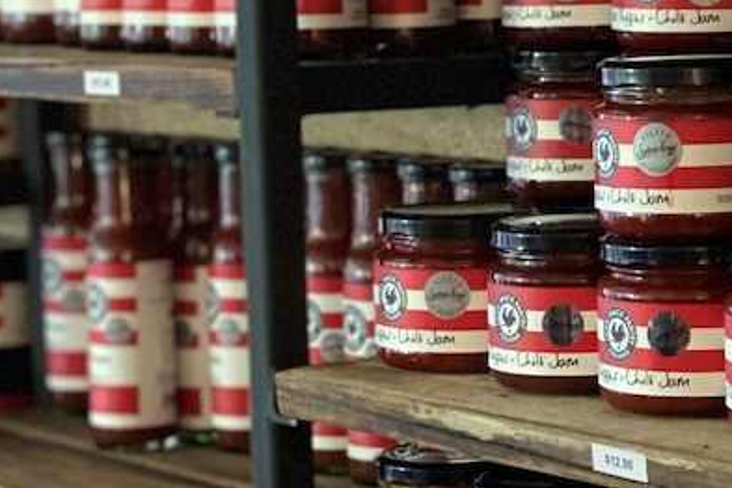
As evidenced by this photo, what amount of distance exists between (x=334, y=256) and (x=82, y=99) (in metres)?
0.28

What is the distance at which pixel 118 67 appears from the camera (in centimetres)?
213

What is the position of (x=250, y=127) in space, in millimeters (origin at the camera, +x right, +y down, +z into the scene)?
(-99, -100, 1952)

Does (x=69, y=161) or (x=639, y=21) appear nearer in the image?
(x=639, y=21)

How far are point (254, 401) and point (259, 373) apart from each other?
30mm

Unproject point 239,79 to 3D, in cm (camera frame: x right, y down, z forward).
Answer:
(-11, -14, 196)

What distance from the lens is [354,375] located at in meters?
1.90

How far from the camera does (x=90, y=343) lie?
2474 millimetres

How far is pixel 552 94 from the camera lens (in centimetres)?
180

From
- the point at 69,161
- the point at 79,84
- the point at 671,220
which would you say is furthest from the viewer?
the point at 69,161

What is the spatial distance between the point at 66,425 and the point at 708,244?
4.19ft

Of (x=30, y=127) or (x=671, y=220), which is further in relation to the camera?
(x=30, y=127)

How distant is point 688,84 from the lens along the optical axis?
5.29 ft

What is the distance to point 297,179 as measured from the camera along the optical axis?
1.98 m

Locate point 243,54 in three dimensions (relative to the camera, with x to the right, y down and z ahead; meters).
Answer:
(-0.10, -0.16, 1.94)

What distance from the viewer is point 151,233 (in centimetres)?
246

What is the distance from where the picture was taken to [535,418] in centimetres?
169

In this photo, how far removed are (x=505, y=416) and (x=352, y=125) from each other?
2.93 ft

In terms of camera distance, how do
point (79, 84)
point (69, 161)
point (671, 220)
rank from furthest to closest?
1. point (69, 161)
2. point (79, 84)
3. point (671, 220)

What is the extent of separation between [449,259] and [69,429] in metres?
0.99

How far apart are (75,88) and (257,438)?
0.42m

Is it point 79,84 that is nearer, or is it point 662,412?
point 662,412

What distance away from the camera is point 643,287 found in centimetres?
163
